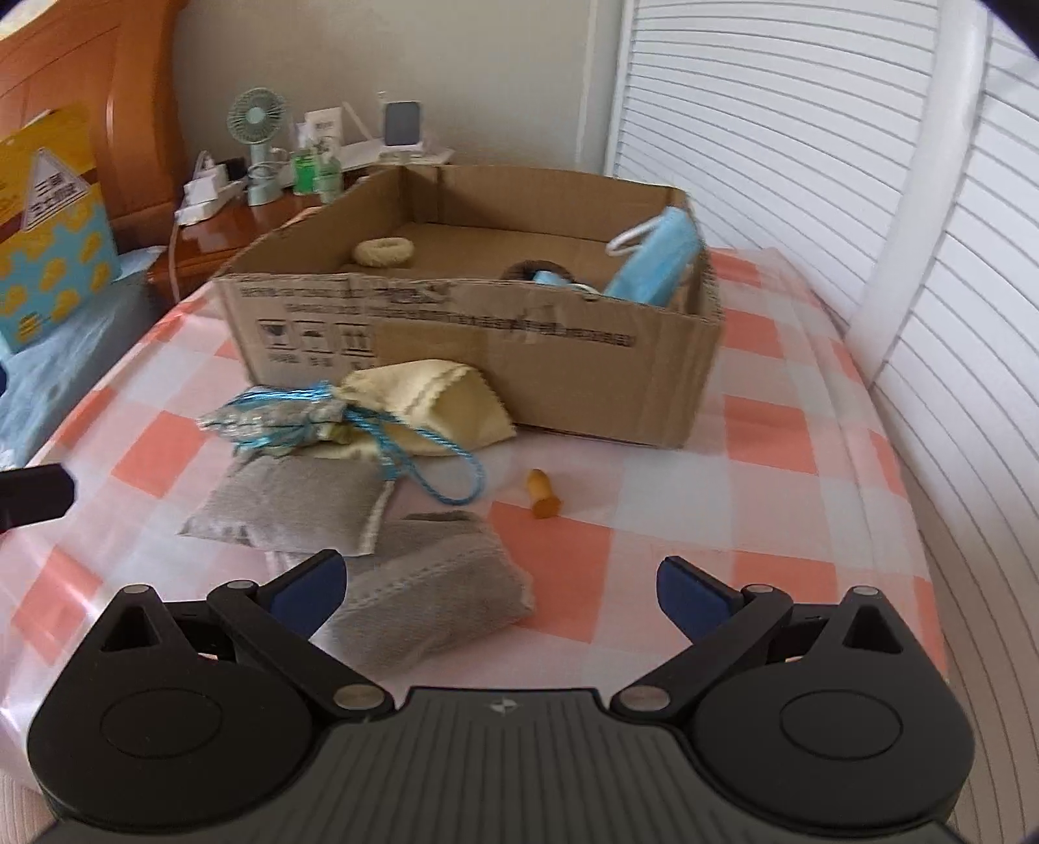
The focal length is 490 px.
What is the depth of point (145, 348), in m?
0.286
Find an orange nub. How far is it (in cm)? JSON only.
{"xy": [544, 497], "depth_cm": 20.8}
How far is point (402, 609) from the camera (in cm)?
16.0
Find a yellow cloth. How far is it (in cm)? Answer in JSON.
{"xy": [423, 403], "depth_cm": 21.0}
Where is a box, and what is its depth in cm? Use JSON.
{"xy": [520, 364], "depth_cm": 21.2}
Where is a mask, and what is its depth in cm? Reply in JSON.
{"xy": [656, 257], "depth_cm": 20.8}
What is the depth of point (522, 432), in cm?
24.5
